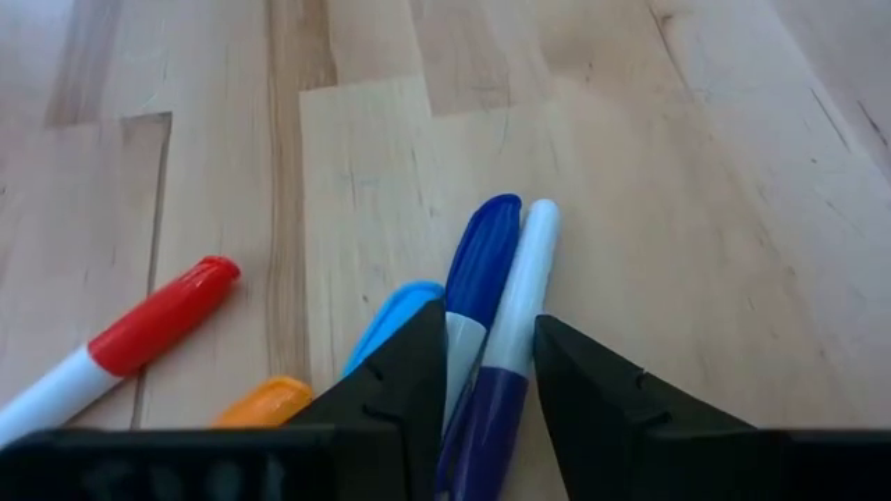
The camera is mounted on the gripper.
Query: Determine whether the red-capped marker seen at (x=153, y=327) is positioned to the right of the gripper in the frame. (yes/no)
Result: no
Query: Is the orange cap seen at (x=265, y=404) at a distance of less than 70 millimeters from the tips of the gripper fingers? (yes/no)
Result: yes
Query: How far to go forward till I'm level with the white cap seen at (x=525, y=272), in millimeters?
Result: Approx. 8 millimeters.
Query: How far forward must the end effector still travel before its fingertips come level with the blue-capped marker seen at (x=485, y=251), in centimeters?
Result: 1.1 centimeters from the fingertips.
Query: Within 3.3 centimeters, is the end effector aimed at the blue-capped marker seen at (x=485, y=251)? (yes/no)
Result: yes
